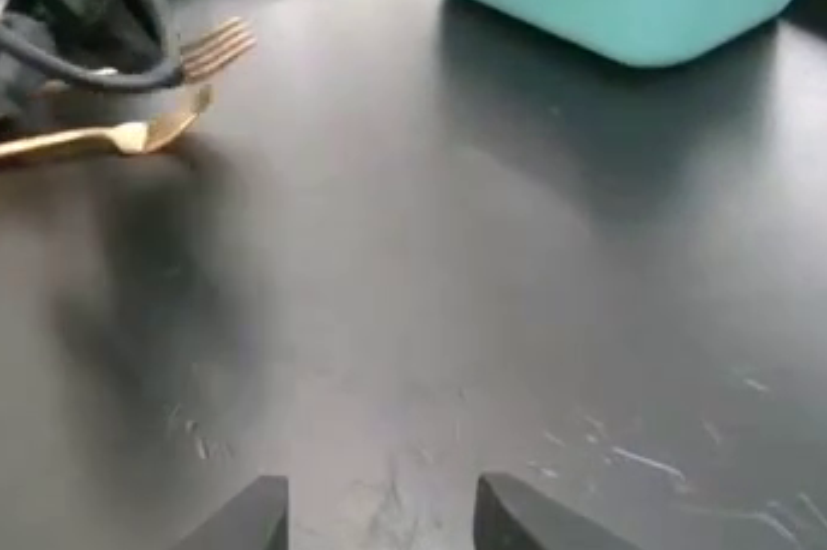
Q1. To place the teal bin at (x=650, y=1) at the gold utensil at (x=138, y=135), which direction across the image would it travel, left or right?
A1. Left.

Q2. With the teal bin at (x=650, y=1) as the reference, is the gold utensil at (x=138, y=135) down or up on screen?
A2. Down.

